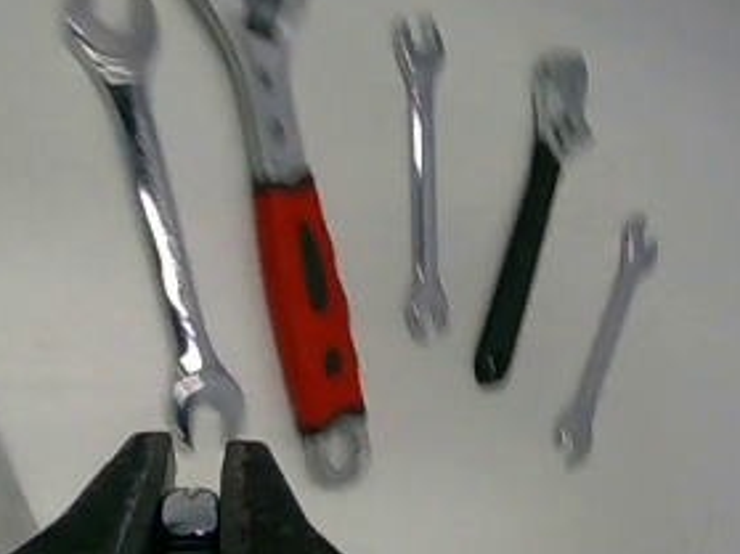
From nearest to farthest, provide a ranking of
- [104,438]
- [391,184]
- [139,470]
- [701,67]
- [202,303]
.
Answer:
[139,470] < [104,438] < [202,303] < [391,184] < [701,67]

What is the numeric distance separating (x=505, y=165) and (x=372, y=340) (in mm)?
132

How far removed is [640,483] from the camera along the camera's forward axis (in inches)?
24.39

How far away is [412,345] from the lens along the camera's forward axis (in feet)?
1.583

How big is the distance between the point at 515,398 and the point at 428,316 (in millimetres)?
78

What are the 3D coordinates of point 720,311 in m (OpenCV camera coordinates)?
(0.223, 0.023, 0.701)

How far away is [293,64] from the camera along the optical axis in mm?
439

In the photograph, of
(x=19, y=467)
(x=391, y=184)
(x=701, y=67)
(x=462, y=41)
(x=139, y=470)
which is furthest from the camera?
(x=701, y=67)

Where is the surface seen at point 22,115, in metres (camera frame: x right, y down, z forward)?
(-0.118, -0.055, 0.345)

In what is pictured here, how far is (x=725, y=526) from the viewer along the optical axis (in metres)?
0.692

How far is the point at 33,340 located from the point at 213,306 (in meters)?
0.080

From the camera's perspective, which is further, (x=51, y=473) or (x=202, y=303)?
(x=202, y=303)

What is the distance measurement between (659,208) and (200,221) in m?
0.346

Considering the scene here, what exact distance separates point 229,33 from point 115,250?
9.8 cm

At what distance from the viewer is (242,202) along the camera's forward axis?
1.357 feet

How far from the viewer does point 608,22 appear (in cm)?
62.1

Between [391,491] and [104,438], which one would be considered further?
[391,491]

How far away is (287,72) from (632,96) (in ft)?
0.912

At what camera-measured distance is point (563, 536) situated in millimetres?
561

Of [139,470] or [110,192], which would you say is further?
[110,192]

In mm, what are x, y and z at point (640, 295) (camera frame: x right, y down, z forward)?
(155, 12, 630)

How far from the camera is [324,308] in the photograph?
0.425 meters

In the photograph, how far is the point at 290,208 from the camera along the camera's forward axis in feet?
1.366
